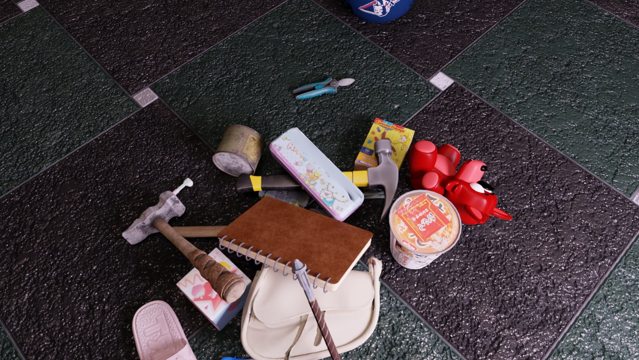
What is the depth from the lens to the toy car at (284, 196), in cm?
92.9
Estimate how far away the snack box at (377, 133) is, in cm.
97.8
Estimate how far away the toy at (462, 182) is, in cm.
88.2
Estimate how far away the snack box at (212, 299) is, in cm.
80.7
